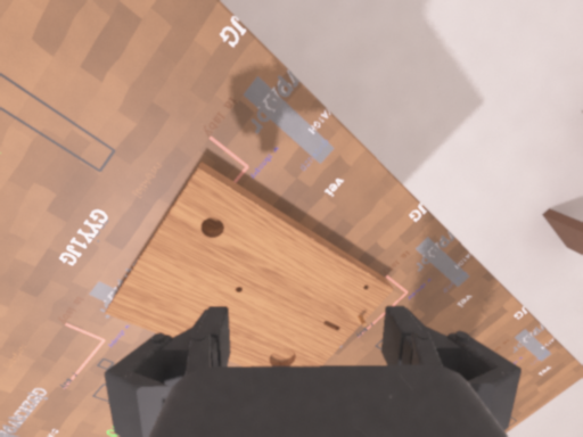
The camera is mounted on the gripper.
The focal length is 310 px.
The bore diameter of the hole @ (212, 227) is 0.017 m.
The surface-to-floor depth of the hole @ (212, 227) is 0.015 m.
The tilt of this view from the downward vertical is 26 deg.
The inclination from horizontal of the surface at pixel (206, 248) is 0 deg.
